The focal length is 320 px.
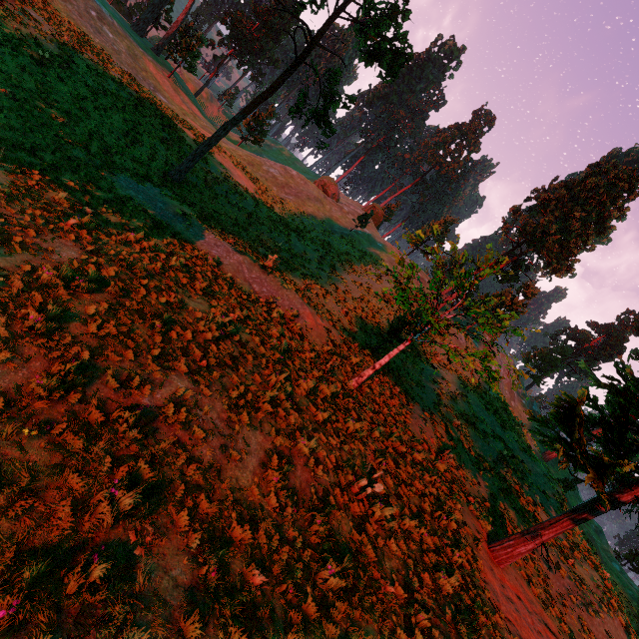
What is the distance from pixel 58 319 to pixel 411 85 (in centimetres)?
9089

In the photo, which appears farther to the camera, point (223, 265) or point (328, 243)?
point (328, 243)

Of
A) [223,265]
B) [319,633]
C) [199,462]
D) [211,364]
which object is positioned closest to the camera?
[319,633]

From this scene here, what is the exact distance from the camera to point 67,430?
16.1 ft

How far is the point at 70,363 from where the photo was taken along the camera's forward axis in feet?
18.4

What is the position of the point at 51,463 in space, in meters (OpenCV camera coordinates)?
(-3.80, 2.04, 4.53)

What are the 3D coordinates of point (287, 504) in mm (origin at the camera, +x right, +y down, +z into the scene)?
(-634, 3619, 6242)

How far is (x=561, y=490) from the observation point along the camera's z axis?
18.4 m

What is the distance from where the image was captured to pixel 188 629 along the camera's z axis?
3812mm

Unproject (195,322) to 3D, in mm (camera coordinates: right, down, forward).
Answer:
(-3404, 96, 8750)

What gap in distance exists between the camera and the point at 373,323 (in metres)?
21.6

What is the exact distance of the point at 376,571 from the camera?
6.45 m

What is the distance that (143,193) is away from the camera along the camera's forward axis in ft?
53.1

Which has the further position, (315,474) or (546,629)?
(546,629)

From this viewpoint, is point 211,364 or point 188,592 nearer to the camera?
point 188,592

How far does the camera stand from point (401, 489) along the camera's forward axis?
9375 millimetres

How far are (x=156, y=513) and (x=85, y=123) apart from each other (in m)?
21.3

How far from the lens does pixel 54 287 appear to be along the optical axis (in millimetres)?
6707

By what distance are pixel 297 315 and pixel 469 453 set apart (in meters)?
11.2

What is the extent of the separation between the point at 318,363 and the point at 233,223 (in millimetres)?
14683

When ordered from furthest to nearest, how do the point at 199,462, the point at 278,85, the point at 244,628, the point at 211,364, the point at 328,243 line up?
1. the point at 328,243
2. the point at 278,85
3. the point at 211,364
4. the point at 199,462
5. the point at 244,628

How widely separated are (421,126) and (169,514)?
82254mm

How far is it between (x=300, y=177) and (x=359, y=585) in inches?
1772
